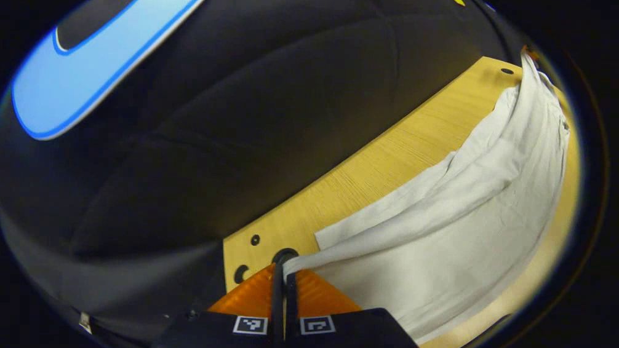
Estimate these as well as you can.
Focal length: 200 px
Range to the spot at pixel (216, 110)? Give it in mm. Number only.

184

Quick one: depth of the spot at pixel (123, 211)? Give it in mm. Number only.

193

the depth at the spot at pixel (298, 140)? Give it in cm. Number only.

27.5

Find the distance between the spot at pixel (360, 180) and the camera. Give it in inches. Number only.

13.1

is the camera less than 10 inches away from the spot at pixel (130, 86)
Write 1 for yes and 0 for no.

1

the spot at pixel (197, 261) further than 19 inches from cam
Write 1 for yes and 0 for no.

0

